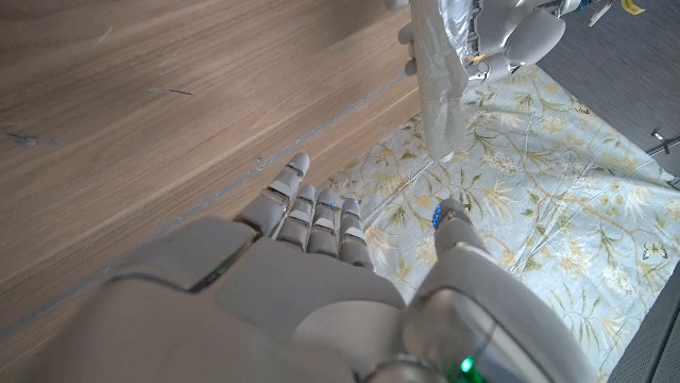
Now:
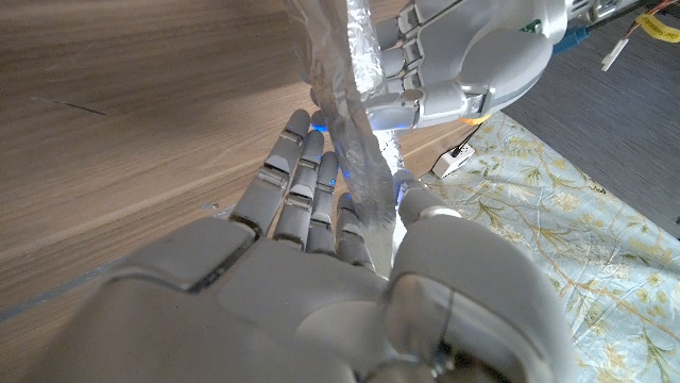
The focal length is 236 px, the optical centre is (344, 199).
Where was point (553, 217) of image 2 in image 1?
[539, 141]
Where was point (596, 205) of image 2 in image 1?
[579, 126]
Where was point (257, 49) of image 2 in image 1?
[297, 19]
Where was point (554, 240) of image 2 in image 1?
[537, 161]
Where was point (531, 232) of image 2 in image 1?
[519, 156]
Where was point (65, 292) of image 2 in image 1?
[158, 237]
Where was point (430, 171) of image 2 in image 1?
hidden
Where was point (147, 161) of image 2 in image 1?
[215, 127]
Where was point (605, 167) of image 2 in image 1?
[595, 85]
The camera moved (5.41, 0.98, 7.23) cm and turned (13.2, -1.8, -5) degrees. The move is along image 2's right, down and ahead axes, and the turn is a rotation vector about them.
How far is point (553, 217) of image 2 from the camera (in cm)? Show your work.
Same point in image 1: (539, 141)
Lens distortion: small
Corrected for the turn = (539, 141) rotated by (-13.2, 1.8, 5) degrees = (549, 213)
Parallax in x = 549 - 553 = -4 px, too small to triangulate
Depth by eye ≈ 70.5 cm
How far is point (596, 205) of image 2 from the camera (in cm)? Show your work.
Same point in image 1: (579, 126)
Lens distortion: small
Corrected for the turn = (579, 126) rotated by (-13.2, 1.8, 5) degrees = (589, 202)
Parallax in x = 589 - 596 = -7 px, too small to triangulate
Depth by eye ≈ 74.2 cm
